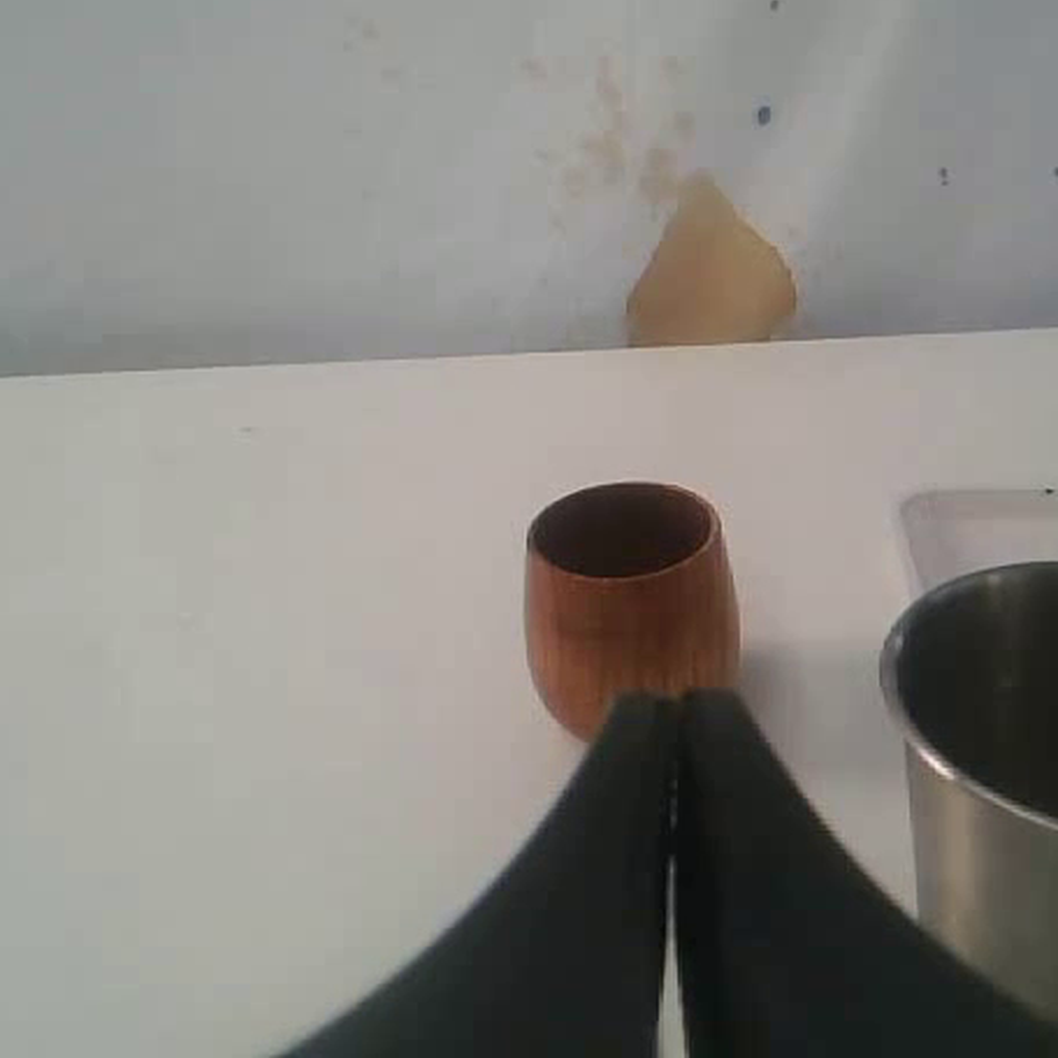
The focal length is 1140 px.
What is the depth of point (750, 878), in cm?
8.0
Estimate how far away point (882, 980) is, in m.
0.067
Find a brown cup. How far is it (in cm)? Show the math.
Location: (627, 620)
Opposite edges: (525, 628), (731, 581)
Span in the image = sqrt((731 - 525)^2 + (628 - 581)^2) = 211 px
True span: about 7.0 cm
Depth = focal length * true span / span in the image = 1140 * 7.0 / 211 = 37.8 cm
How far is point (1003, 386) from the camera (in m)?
0.644
